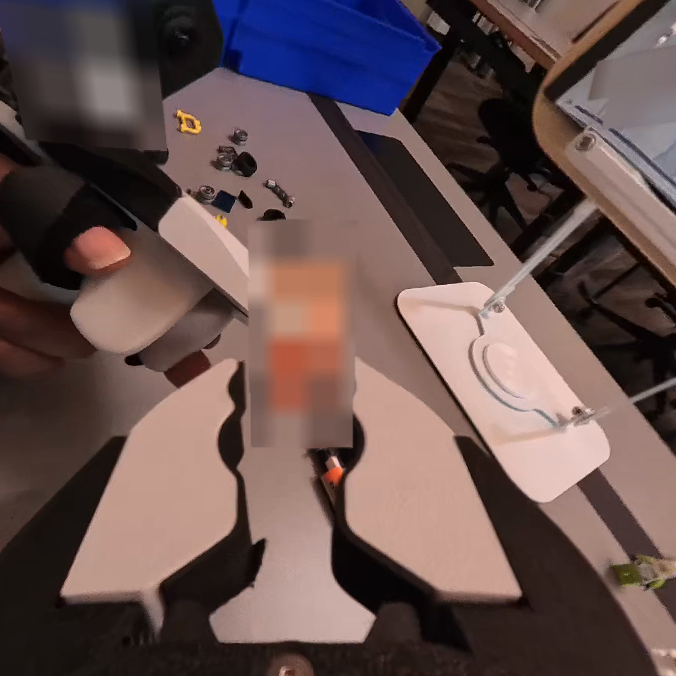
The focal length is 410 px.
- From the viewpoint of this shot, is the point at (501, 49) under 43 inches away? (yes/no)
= no
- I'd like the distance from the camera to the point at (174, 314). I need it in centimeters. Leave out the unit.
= 13.0
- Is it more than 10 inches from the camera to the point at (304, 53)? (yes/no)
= yes
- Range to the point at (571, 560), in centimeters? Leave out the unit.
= 6.8
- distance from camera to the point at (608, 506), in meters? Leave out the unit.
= 0.380
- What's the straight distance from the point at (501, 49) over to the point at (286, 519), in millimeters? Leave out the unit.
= 2126
